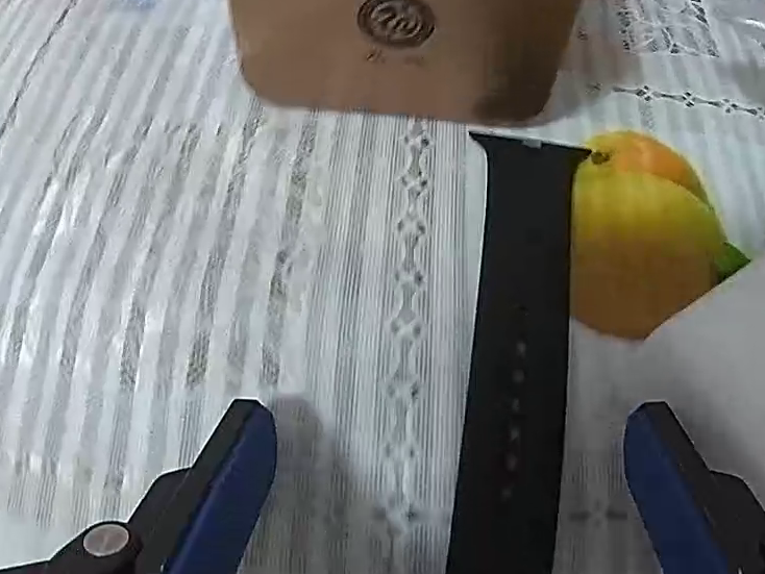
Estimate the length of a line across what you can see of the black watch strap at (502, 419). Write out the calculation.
Physical size ≈ 2.1 cm
Opposite edges: (464, 417), (564, 424)
Size in pixels = √((564 − 464)² + (424 − 417)²) = 100 px
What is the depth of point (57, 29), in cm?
17.4
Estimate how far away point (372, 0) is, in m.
0.14
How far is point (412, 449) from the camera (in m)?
0.12
